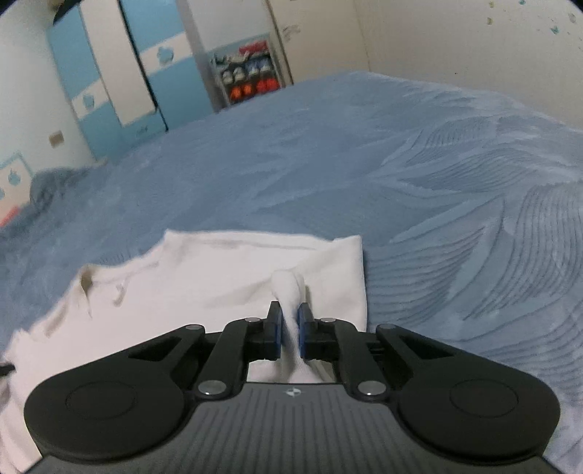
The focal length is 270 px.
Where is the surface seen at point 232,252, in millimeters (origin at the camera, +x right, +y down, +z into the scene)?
(-47, 1, 219)

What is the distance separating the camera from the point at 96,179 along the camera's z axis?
904 mm

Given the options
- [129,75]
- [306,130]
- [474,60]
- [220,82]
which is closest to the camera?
[306,130]

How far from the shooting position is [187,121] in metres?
1.812

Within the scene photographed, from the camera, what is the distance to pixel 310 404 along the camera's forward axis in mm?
54

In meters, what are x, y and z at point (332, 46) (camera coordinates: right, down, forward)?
(0.366, -1.794, 1.898)

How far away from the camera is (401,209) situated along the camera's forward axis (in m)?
0.230

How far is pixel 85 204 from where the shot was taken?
2.277 ft

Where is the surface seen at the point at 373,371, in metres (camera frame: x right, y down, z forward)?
(0.022, 0.032, 0.065)

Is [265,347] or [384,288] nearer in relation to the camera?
[265,347]

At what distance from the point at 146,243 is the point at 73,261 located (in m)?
0.216

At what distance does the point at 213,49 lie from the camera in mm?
1841

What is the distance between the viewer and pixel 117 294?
241 mm

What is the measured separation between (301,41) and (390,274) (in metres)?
2.477

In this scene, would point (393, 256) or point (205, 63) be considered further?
point (205, 63)

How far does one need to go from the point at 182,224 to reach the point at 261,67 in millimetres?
2168

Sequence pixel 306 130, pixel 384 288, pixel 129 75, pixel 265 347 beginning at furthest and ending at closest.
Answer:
pixel 129 75, pixel 306 130, pixel 384 288, pixel 265 347

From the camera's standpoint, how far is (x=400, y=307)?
0.558 ft

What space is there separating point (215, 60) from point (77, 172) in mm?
1524

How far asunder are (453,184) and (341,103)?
1.302ft

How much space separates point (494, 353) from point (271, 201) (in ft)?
0.829

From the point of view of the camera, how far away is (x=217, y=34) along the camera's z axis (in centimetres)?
176.4

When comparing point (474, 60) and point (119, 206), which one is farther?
point (474, 60)
